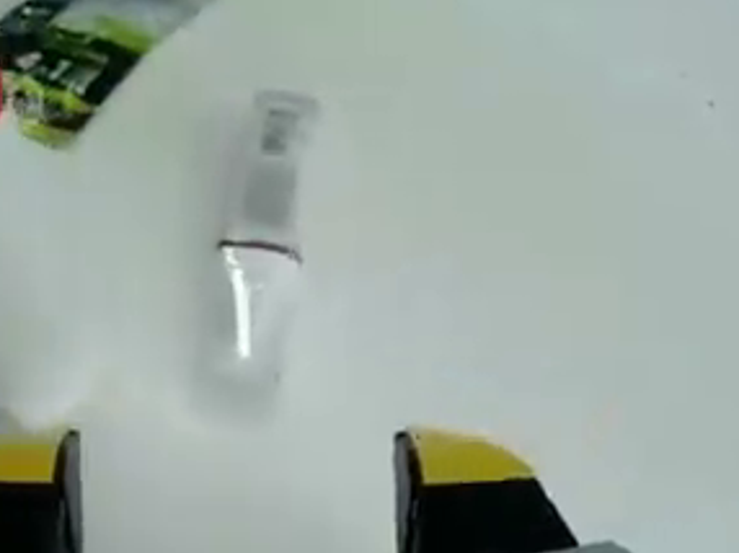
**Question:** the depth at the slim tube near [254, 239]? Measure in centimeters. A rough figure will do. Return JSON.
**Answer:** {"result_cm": 18}

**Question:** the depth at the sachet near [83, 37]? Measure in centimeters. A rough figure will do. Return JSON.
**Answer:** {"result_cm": 25}

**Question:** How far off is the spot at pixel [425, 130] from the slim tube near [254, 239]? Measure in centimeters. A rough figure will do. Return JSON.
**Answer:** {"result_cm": 12}

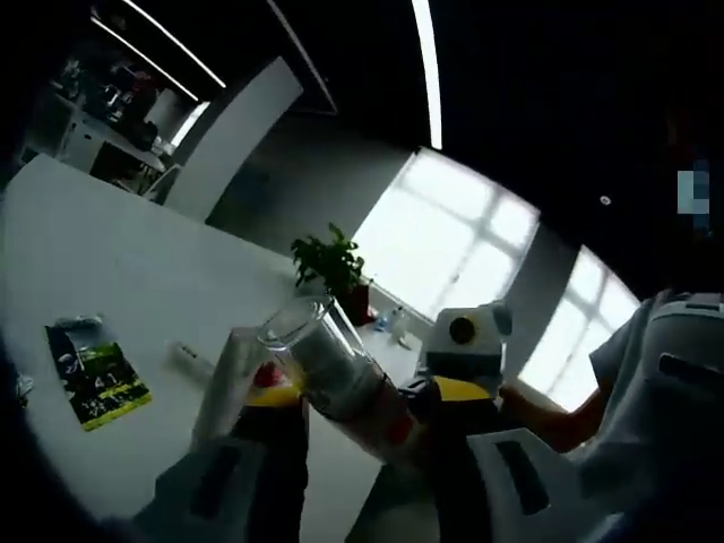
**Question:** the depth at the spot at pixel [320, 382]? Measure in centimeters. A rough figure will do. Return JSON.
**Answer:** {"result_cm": 8}

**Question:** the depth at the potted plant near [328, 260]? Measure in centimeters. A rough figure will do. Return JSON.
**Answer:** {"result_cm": 109}

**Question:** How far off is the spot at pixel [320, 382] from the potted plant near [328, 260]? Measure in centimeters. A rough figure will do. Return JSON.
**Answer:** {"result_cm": 103}

